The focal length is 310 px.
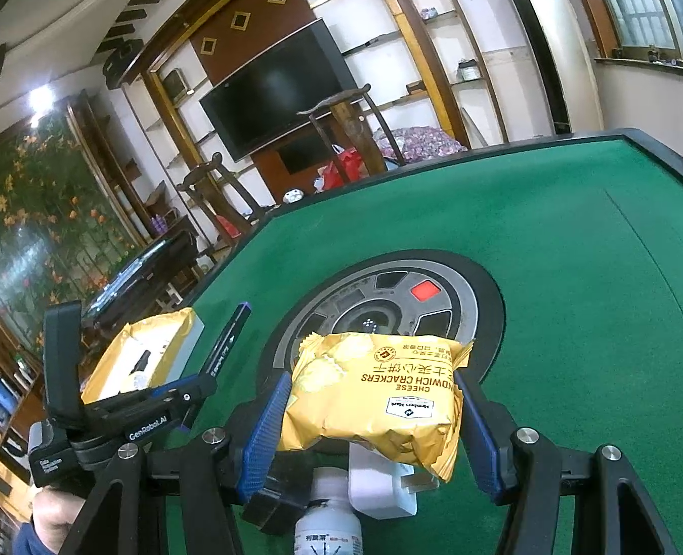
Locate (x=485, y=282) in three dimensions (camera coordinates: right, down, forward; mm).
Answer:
(124, 3, 248)

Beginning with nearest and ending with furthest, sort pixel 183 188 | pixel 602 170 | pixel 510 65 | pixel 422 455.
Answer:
1. pixel 422 455
2. pixel 602 170
3. pixel 183 188
4. pixel 510 65

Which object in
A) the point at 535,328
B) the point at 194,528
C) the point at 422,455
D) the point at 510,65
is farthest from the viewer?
the point at 510,65

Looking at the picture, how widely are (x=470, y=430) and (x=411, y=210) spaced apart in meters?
0.387

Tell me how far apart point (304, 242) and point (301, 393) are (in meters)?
0.430

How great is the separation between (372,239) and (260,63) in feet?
6.913

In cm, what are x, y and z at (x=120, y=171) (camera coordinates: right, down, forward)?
(-234.7, -113.9, 254.9)

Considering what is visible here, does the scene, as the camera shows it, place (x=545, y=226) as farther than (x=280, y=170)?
No

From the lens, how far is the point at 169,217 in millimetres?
2974

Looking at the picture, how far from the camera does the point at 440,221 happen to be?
0.370 metres

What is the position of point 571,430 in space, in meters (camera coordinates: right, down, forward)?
(0.125, 0.083, 0.121)

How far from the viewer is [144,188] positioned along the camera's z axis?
2.864 meters

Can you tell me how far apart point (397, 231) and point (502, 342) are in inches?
9.11

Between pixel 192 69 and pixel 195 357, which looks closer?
pixel 195 357

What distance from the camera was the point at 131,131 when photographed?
249.0 centimetres

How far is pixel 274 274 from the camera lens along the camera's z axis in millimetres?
461

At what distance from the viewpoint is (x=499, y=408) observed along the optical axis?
78 mm

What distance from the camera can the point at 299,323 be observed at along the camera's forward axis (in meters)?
0.326

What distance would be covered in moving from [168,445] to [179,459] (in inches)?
10.44

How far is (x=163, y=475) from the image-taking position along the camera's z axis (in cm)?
5.8

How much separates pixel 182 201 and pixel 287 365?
3124 millimetres

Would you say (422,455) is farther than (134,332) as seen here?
No

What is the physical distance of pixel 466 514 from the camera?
0.116 meters
